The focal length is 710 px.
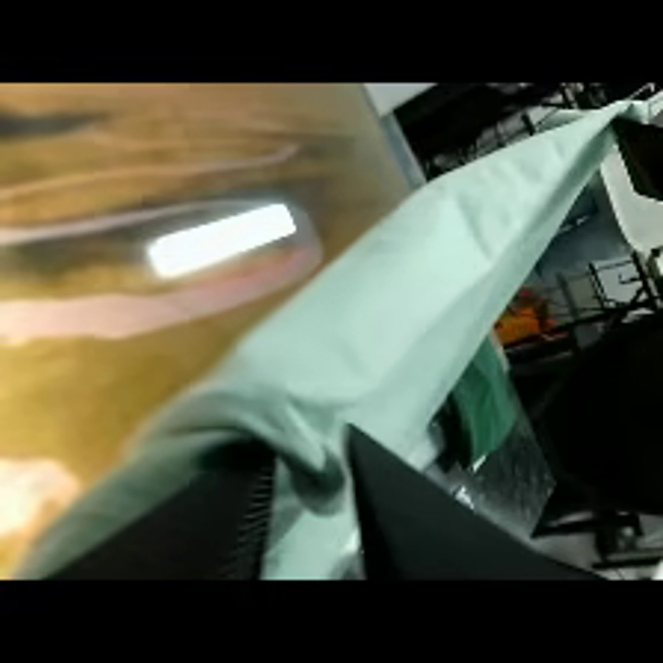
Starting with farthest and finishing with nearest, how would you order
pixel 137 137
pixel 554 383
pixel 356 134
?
pixel 554 383
pixel 356 134
pixel 137 137

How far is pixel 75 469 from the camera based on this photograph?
1.842ft

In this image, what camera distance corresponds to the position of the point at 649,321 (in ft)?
5.33

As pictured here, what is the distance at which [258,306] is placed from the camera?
80.4cm

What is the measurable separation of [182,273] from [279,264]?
0.16 meters

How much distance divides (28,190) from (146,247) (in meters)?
0.12

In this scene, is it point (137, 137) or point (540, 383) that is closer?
point (137, 137)

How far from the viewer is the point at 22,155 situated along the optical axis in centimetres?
62.2

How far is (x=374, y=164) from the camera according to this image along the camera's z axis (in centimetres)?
113.3

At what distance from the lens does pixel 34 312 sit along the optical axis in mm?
580

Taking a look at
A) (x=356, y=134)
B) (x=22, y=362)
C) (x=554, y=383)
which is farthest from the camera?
(x=554, y=383)

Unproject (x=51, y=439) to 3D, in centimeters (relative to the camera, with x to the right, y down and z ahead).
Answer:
(-20.1, 7.5, 55.5)

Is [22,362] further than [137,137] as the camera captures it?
No

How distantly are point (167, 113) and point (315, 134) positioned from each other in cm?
28.7

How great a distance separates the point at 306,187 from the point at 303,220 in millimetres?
58

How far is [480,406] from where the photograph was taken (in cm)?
102.0

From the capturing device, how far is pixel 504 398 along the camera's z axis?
3.645ft

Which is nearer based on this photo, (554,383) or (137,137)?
(137,137)

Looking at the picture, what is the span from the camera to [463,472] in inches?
40.15

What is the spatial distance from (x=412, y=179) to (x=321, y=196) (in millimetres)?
304

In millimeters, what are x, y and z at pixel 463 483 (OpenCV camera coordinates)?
(219, 200, 1009)

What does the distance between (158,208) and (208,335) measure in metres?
0.14

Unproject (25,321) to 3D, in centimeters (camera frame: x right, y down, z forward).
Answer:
(-22.8, -1.8, 57.1)
